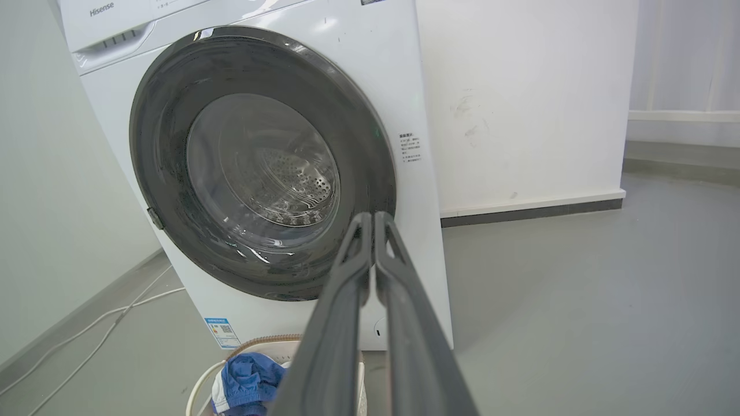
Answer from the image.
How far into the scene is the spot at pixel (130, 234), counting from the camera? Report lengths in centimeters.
124.0 centimeters

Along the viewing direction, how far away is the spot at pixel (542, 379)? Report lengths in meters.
0.557 meters

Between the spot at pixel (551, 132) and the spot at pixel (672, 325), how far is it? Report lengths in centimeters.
62.4 centimeters

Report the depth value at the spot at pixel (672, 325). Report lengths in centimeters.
58.5 centimeters

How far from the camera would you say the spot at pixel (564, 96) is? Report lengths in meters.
0.895 meters

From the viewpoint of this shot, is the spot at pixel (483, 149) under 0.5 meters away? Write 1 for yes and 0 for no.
0

